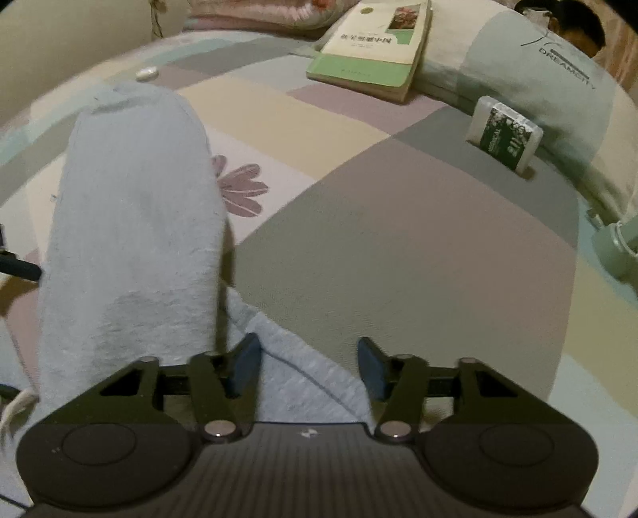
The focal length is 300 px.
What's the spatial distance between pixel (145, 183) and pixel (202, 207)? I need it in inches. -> About 3.6in.
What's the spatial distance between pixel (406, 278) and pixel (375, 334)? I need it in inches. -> About 1.9in.
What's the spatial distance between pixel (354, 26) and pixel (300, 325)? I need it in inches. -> About 21.1in.
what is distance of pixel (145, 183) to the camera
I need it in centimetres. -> About 24.8cm.
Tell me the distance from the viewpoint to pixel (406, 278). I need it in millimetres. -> About 195mm.
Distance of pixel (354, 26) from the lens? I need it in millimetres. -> About 396mm.
